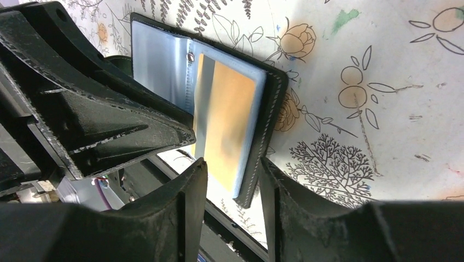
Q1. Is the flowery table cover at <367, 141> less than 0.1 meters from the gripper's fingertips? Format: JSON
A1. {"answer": true}

